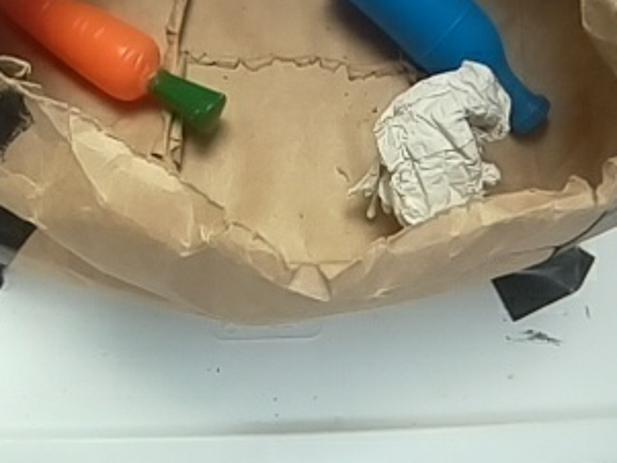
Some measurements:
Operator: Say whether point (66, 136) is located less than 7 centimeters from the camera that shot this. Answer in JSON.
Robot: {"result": false}
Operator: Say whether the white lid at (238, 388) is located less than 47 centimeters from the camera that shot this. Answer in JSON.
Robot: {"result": true}
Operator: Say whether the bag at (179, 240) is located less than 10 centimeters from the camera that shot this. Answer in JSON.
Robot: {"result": false}
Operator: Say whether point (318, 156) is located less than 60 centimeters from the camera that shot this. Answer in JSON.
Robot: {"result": true}
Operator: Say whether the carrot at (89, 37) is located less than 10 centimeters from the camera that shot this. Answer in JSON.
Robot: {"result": false}
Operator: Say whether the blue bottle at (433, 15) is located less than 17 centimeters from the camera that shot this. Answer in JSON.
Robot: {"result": false}
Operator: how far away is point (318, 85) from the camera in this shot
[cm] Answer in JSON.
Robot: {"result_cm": 31.5}
